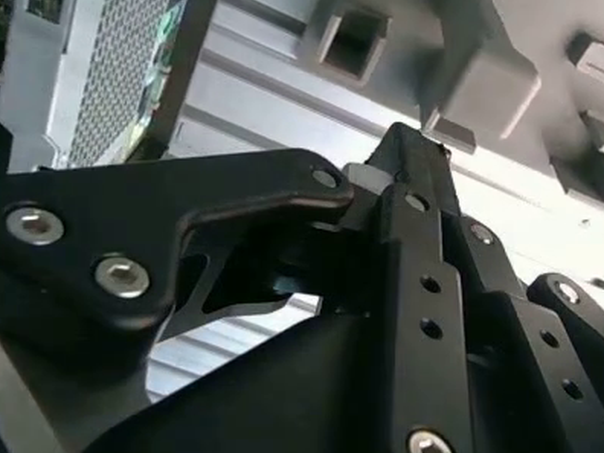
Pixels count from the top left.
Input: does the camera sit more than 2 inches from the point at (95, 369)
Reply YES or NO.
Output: YES
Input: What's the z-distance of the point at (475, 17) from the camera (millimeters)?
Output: 237
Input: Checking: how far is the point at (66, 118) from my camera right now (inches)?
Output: 8.6
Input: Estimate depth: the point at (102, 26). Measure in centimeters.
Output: 21.5
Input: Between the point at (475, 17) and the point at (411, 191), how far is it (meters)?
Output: 0.143
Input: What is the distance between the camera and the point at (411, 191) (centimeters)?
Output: 12.7
